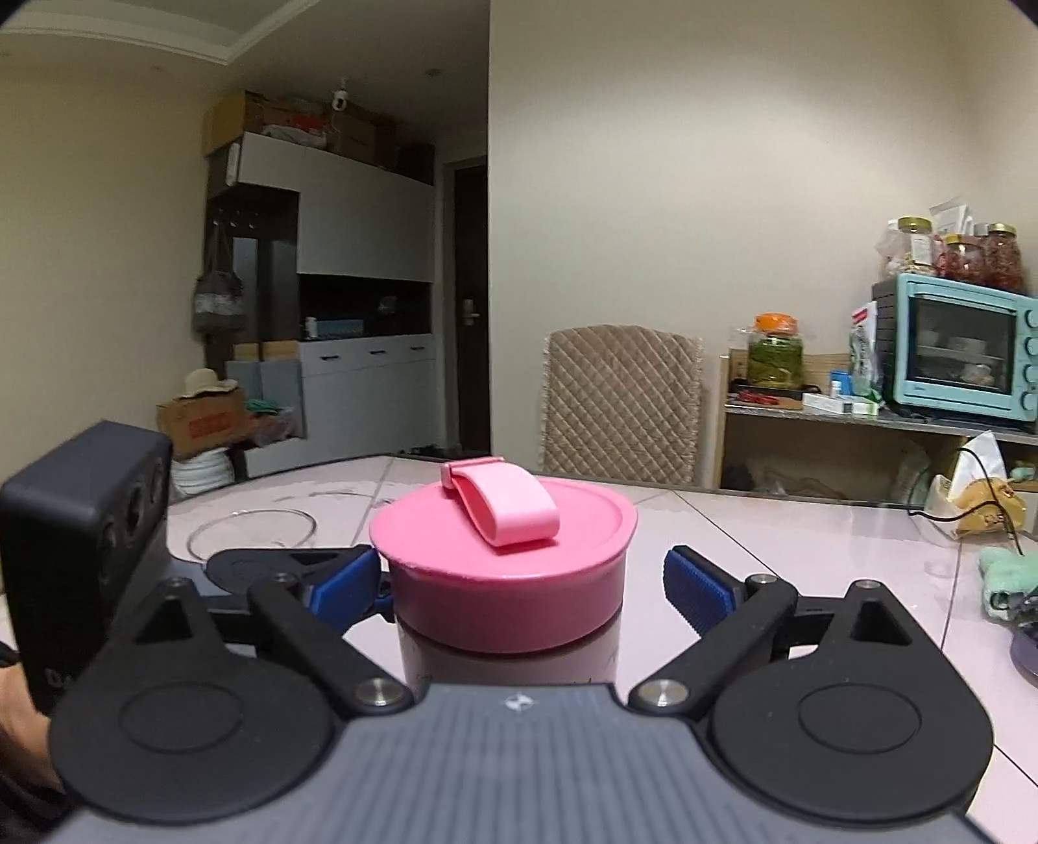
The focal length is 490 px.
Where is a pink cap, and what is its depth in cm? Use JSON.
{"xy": [505, 571], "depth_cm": 12.1}
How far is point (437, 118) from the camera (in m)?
2.412
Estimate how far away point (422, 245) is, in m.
2.859
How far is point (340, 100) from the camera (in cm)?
185.9
